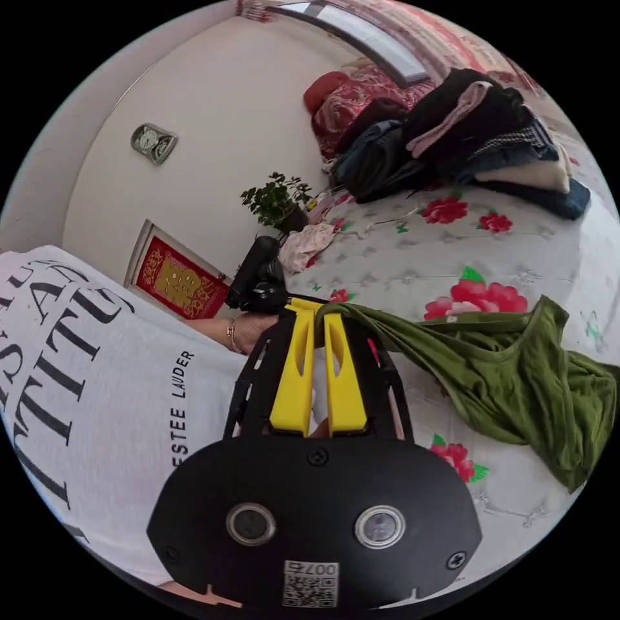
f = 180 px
For my depth test, please say which of pixel <371, 292> and pixel <183, 228> is the farther object. Answer: pixel <183, 228>
How far back from the lens is pixel <340, 411>? Give it in metres. A rough figure will do. Number only. Answer: 0.06
If I drew a straight line from pixel <371, 292> to pixel <366, 411>, how long would it be? Give it in metres. A rough figure will do. Number only. Answer: 0.46
How far does pixel <366, 411> lie from the point of view of this shot? Give it in metres. A rough figure will do. Number only. Answer: 0.06
